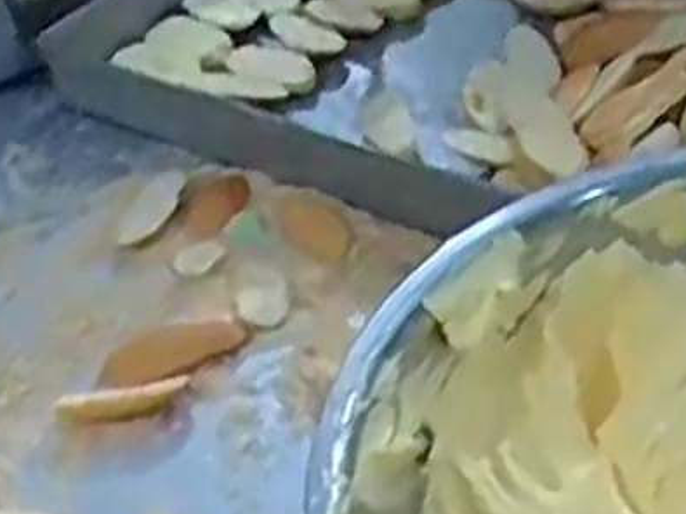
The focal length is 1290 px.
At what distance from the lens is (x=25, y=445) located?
2.484 feet

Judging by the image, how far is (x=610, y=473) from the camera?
2.031 ft

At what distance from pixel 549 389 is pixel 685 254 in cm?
10.1

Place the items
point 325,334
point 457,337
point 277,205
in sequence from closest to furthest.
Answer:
1. point 457,337
2. point 325,334
3. point 277,205

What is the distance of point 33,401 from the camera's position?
0.78 metres

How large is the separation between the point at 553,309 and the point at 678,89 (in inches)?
10.57

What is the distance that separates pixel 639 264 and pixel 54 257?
16.62 inches

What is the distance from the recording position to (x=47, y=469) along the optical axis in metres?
0.74

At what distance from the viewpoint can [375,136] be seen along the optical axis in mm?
939

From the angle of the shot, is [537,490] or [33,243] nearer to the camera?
[537,490]

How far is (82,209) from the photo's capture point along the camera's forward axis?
2.962 ft

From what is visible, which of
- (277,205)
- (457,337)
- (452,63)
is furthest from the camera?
(452,63)

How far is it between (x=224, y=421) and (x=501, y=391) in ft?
0.63

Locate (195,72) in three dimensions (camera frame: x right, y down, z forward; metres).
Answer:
(-0.118, -0.148, 1.042)

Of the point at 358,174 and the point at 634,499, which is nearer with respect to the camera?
the point at 634,499

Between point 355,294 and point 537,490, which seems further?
point 355,294

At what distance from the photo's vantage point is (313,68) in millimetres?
1029

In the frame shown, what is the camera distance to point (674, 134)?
33.16 inches

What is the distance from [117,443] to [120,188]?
0.23 metres

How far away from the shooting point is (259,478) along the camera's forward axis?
695 millimetres

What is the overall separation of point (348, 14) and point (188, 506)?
0.54 meters

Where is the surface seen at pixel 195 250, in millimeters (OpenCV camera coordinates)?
(-96, -4, 854)

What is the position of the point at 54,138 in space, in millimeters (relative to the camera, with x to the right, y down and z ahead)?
(-225, -93, 1030)
